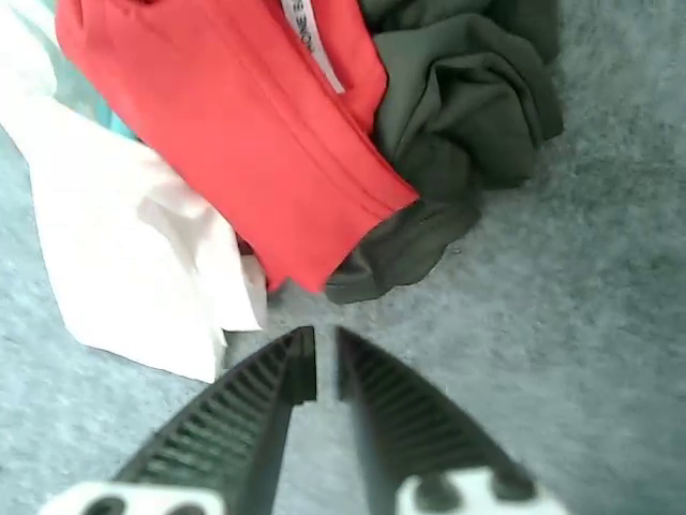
In terms of distance to the camera, between the surface at (310,283) and the surface at (284,363) the larger belongs to the surface at (310,283).
From the surface at (84,436) to the surface at (576,163) it is 275mm.
The segment joining the surface at (549,220) and the surface at (500,362) has a length of 69mm.
Between the surface at (549,220) and the surface at (84,436), the nearer to the camera turns out to be the surface at (549,220).
Relative to the camera, the surface at (500,362) sits at a depth of 230mm.
